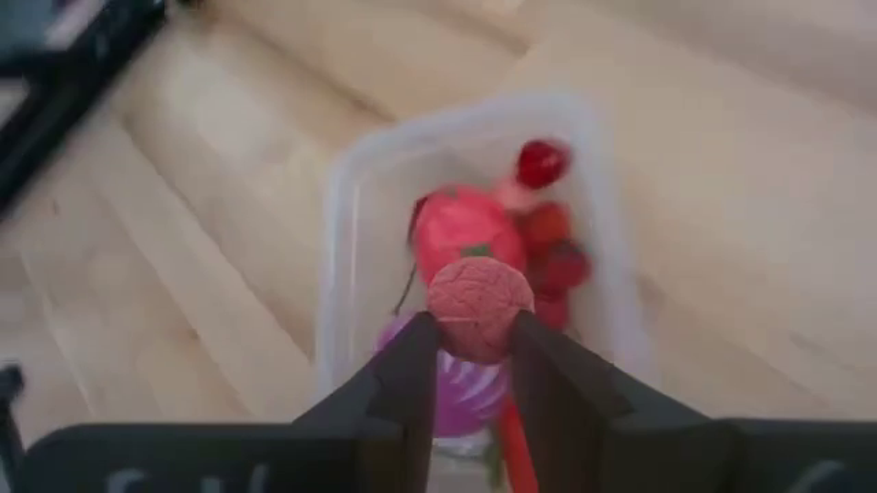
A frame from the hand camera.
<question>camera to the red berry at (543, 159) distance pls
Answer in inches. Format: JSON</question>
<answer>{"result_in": 7.3}</answer>
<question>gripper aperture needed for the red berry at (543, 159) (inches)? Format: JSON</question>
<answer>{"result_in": 0.8}</answer>
